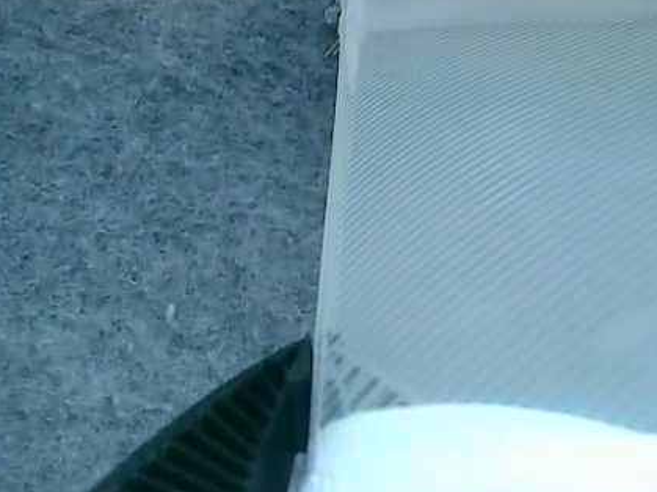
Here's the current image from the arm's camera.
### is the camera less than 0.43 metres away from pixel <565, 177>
Yes

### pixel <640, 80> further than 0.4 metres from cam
No

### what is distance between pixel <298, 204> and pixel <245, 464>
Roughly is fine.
It comes to 0.15 metres.

